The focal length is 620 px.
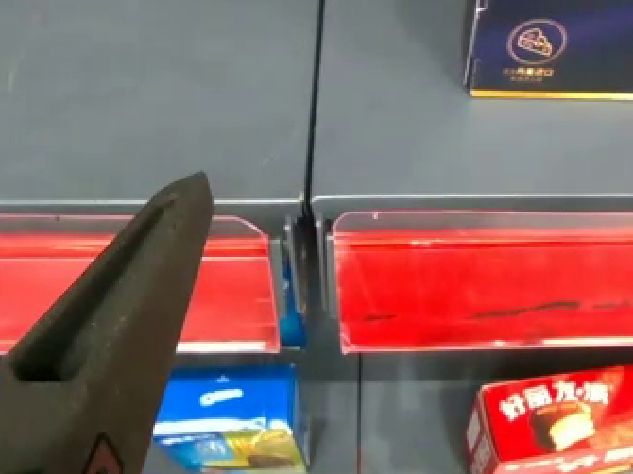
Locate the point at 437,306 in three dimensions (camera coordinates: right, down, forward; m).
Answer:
(0.038, 0.022, 0.190)

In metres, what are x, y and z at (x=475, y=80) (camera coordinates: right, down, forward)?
(0.052, -0.051, 0.194)

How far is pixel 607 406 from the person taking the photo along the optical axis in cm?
43.6

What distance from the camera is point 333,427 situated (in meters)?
0.565

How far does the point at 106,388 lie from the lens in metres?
0.086

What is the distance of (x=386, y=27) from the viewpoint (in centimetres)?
22.2

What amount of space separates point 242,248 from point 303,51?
7.8cm

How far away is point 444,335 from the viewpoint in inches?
7.68

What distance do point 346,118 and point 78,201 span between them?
0.279 ft

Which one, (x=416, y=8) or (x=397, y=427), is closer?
(x=416, y=8)

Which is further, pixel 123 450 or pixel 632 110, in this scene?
pixel 632 110

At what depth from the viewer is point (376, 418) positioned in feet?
1.846

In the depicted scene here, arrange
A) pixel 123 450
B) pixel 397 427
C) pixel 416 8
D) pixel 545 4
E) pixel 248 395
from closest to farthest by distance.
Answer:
pixel 123 450
pixel 545 4
pixel 416 8
pixel 248 395
pixel 397 427

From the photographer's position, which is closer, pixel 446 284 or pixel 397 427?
pixel 446 284

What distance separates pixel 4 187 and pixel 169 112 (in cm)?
5.3

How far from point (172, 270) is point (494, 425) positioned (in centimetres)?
39.2

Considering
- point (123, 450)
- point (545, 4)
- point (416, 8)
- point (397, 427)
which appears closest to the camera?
point (123, 450)

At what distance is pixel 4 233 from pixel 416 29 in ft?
0.489

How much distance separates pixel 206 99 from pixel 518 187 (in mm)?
107

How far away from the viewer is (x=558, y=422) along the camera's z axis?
43.6 cm

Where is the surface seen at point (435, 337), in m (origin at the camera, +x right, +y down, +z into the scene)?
(0.039, 0.032, 0.196)

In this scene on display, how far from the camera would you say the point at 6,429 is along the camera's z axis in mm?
77

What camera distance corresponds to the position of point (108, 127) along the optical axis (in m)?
0.209
